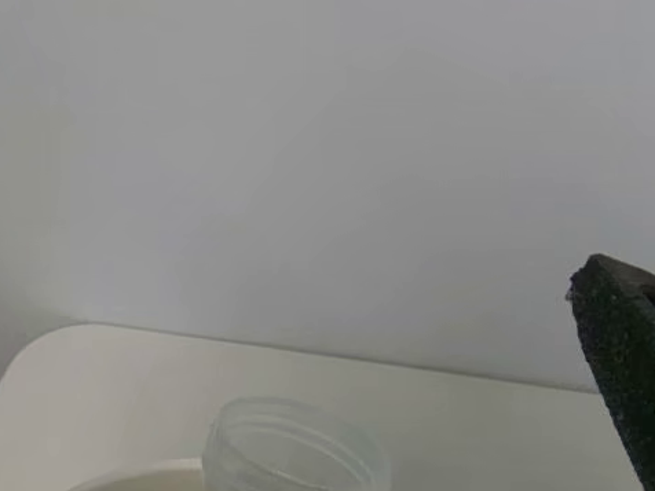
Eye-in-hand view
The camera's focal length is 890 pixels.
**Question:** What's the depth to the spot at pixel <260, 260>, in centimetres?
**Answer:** 30.5cm

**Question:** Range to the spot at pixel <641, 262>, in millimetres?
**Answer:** 287mm

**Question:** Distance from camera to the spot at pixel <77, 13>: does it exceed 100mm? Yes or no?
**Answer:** yes

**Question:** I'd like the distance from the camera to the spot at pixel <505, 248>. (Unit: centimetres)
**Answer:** 29.0cm

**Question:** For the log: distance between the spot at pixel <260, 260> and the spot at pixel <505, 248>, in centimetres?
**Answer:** 7.8cm

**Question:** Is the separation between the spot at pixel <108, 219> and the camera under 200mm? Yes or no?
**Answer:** no

